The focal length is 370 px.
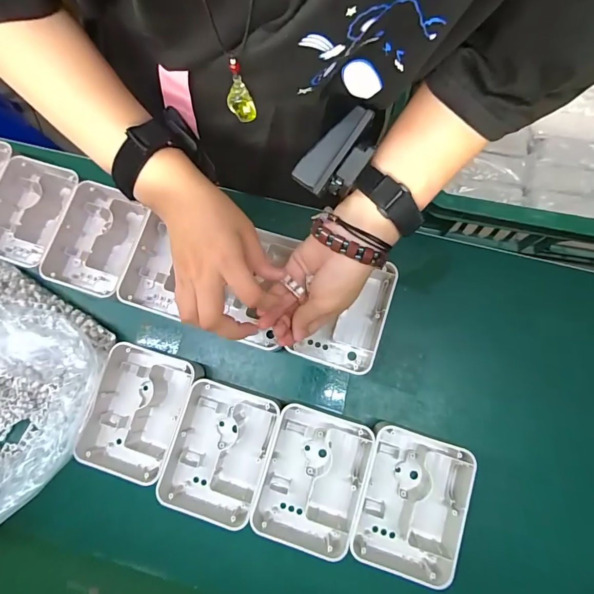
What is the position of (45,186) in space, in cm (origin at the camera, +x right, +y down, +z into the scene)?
(-30.4, -13.3, 45.4)

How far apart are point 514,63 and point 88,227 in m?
0.467

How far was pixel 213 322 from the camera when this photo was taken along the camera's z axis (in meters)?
0.277

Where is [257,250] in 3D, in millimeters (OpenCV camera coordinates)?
(-32, -38, 303)

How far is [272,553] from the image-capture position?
1.529 ft

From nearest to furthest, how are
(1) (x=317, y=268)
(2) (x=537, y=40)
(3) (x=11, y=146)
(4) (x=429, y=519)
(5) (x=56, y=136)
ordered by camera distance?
(2) (x=537, y=40) < (1) (x=317, y=268) < (4) (x=429, y=519) < (3) (x=11, y=146) < (5) (x=56, y=136)

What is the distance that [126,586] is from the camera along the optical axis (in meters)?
0.417

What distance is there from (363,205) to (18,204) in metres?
0.445

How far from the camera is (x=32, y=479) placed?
1.174ft

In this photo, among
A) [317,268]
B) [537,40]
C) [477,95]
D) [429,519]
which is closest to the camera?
[537,40]

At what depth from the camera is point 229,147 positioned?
0.365 metres

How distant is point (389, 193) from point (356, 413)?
0.813ft

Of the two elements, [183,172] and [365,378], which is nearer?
[183,172]

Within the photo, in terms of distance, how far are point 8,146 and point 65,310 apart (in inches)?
8.73

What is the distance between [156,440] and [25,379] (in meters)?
0.152

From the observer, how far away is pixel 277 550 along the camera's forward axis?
46.8 cm

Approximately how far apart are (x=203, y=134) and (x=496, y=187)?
395 millimetres

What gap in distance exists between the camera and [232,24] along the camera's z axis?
200mm

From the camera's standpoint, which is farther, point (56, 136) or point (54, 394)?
point (56, 136)

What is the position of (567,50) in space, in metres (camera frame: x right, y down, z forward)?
(0.149, -0.136, 0.206)

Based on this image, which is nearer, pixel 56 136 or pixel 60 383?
pixel 60 383

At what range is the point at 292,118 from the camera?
334 millimetres

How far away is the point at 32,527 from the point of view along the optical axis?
44.4 cm
